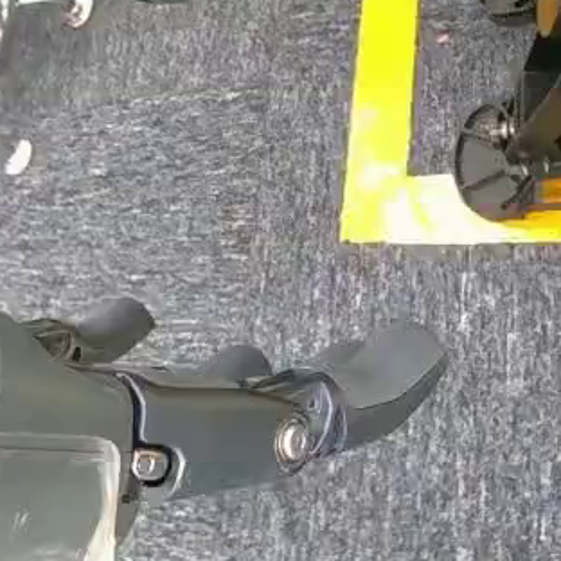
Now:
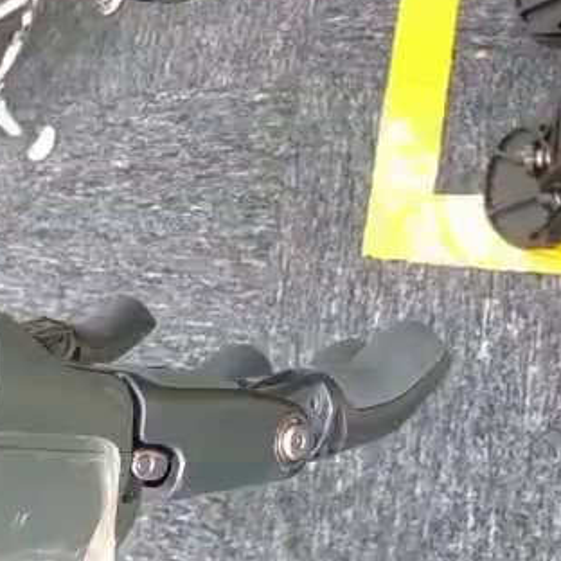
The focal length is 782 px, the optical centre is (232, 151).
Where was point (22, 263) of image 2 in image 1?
[5, 276]
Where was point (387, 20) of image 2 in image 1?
[351, 13]
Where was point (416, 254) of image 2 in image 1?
[392, 235]
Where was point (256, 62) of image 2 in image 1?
[226, 62]
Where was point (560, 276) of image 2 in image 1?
[531, 244]
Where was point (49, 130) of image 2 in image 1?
[25, 144]
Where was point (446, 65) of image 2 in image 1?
[411, 52]
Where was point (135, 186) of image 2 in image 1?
[114, 191]
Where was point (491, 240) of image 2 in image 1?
[464, 215]
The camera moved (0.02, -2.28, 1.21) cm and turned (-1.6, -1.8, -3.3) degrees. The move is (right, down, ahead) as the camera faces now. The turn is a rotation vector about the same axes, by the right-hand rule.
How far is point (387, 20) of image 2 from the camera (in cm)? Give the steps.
In image 1: (351, 13)
Lens distortion: small
With the camera's turn undone = (351, 13) rotated by (1.6, 1.8, 3.3) degrees = (385, -3)
Shift in y = -3 − 20 = -23 px
Pixels from centre = -3 − 151 = -154 px
Depth = (focal length × move down − pixels from centre × move ahead) ÷ shift = (782 × (-2.28) − (-154) × 1.21) ÷ (-23) = (-1782.96 − (-186.34)) ÷ (-23) = -1596.62 ÷ (-23) = 69.4 cm
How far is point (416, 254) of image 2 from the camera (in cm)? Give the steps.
In image 1: (392, 235)
Lens distortion: small
With the camera's turn undone = (392, 235) rotated by (1.6, 1.8, 3.3) degrees = (413, 223)
Shift in y = 223 − 254 = -31 px
Pixels from centre = 223 − 151 = 72 px
Depth = (focal length × move down − pixels from centre × move ahead) ÷ shift = (782 × (-2.28) − 72 × 1.21) ÷ (-31) = (-1782.96 − 87.12) ÷ (-31) = -1870.08 ÷ (-31) = 60.3 cm
